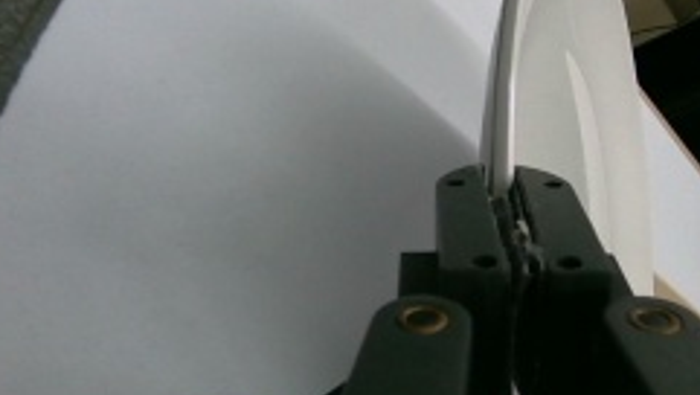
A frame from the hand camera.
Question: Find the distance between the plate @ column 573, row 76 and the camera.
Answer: about 23 centimeters

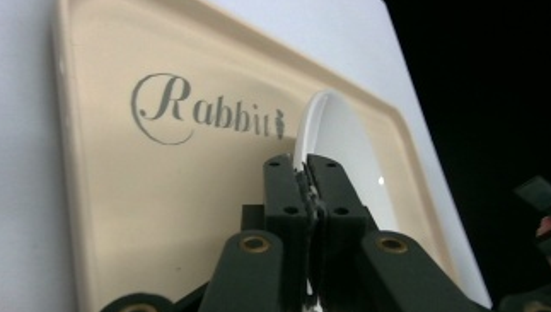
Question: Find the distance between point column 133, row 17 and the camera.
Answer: about 15 centimeters

